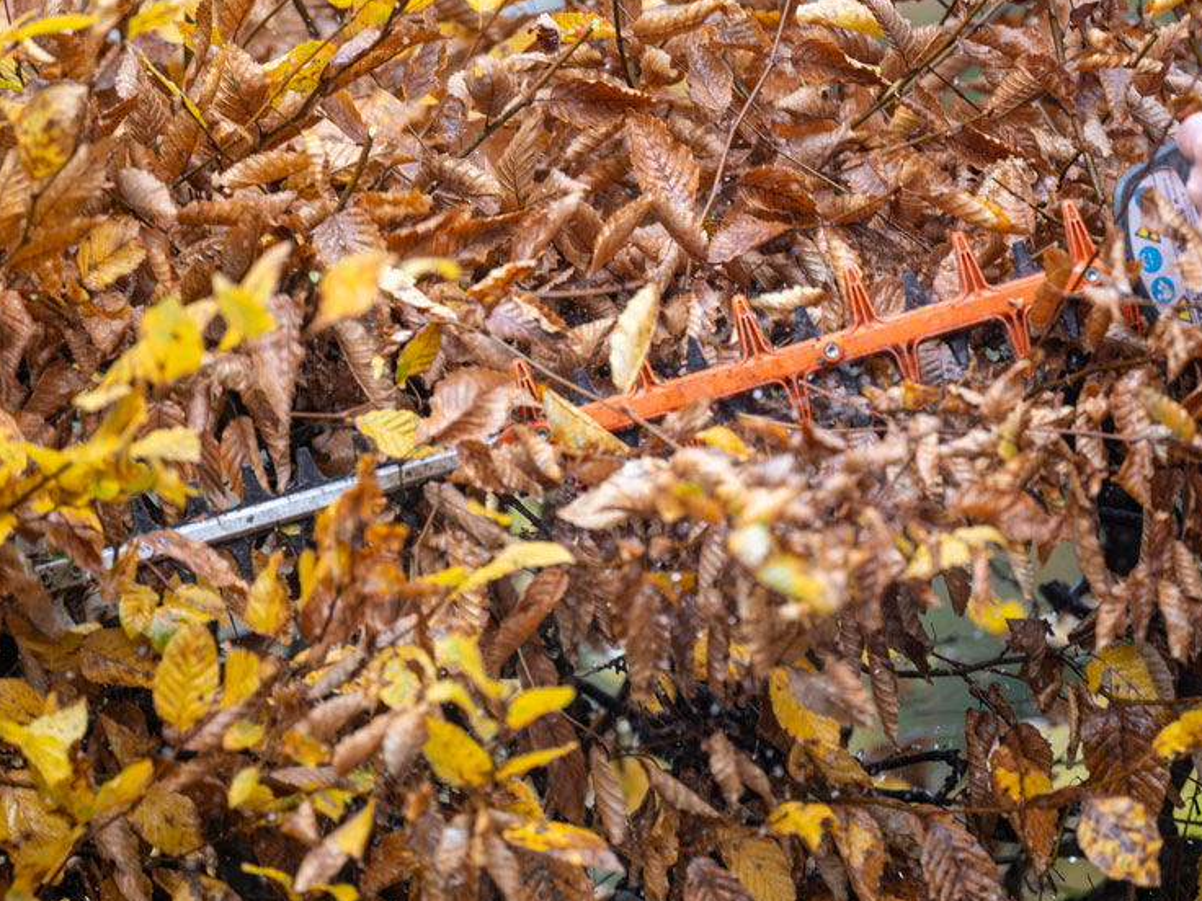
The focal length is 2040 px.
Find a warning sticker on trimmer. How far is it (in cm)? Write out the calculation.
Pixel: (1163, 245)
Edges: (1150, 175), (1179, 317)
Apparent size = √((1179 − 1150)² + (317 − 175)²) = 145 px
True size ≈ 8.4 cm
Distance = focal length × true size / apparent size = 2040 × 8.4 / 145 = 118.2 cm
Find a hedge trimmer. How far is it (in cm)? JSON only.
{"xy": [979, 301], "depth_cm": 121.3}
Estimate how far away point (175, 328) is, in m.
0.898
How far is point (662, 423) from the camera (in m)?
1.195
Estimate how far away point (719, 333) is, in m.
1.259
